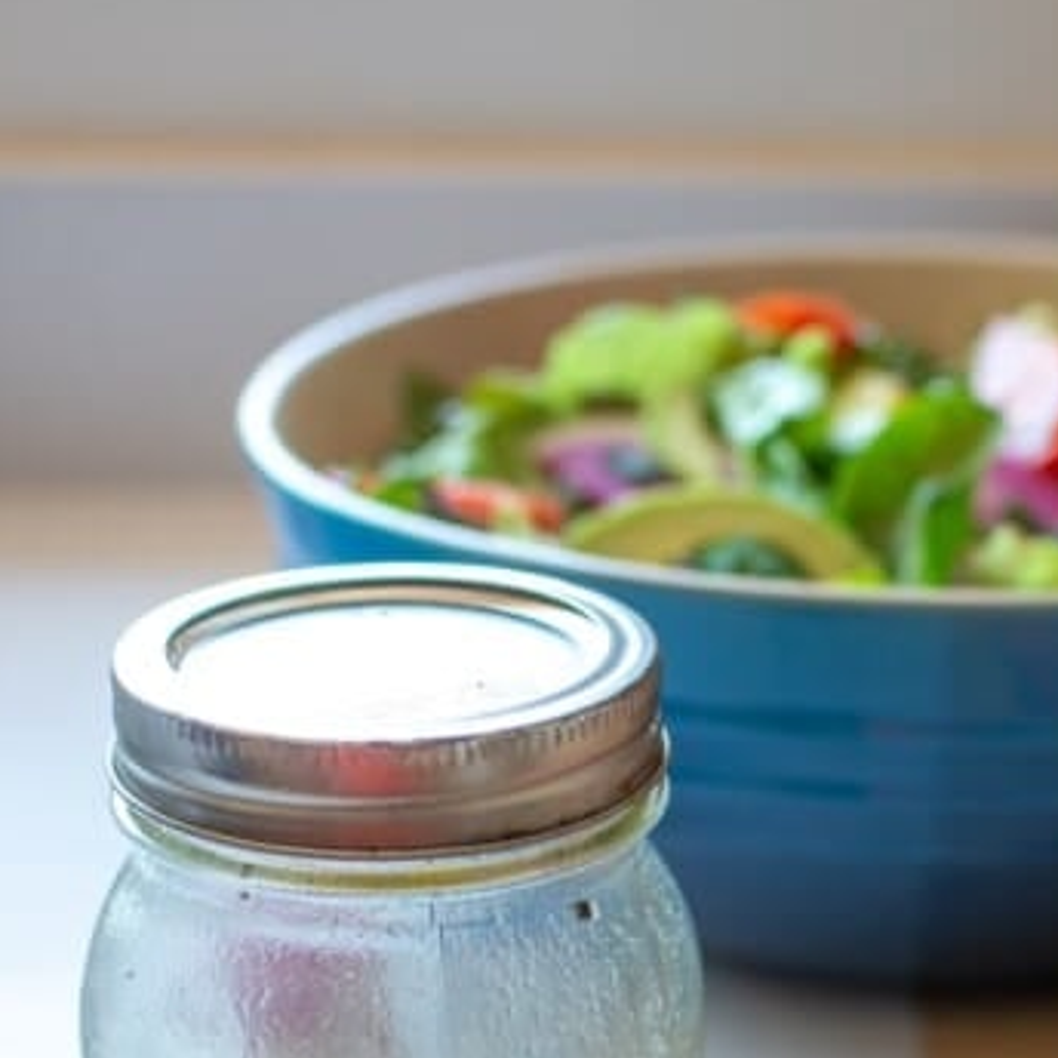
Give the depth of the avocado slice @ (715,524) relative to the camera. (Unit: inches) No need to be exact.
33 in.
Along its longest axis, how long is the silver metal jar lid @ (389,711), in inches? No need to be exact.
3 in.
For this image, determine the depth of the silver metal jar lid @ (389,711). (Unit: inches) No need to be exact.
24 in.
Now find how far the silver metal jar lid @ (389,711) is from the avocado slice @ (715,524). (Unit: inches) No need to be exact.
9 in.
